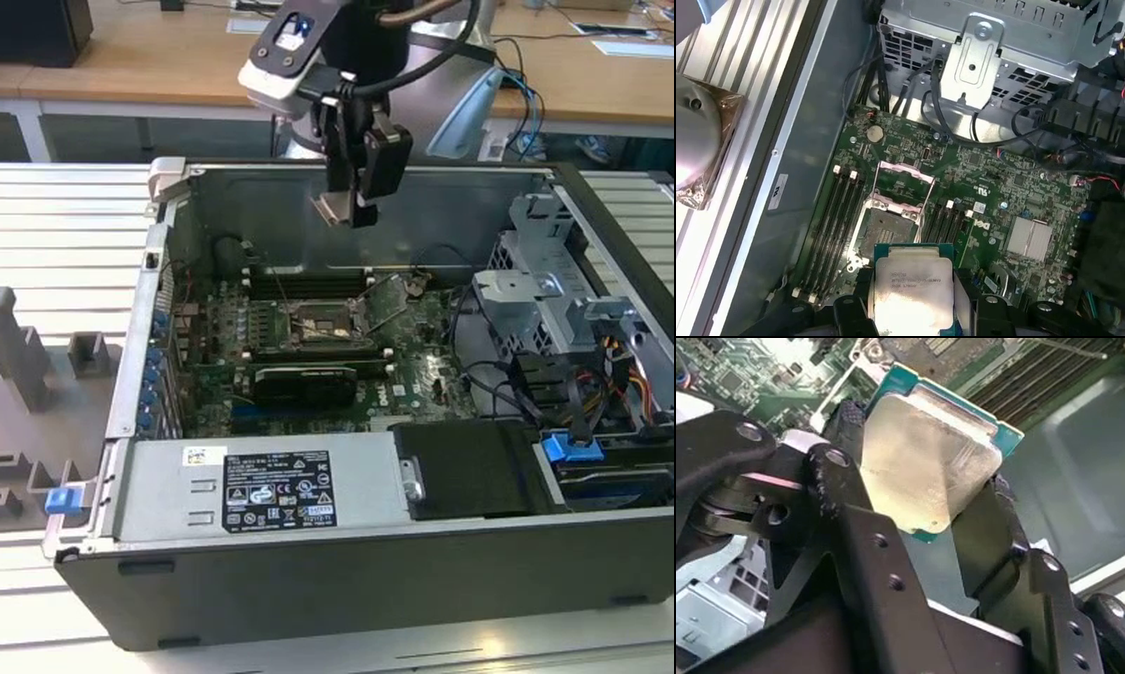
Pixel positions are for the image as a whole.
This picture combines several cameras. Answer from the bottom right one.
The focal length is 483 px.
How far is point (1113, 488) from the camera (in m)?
0.253
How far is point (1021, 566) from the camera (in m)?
0.120
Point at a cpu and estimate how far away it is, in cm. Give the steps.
Pixel: (925, 453)
Endpoints: (863, 425), (978, 490)
Span in the image = sqrt((978 - 863)^2 + (490 - 425)^2) = 132 px
Actual span: about 4.1 cm
Depth = focal length * actual span / span in the image = 483 * 4.1 / 132 = 15.0 cm
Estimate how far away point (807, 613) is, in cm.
7.4
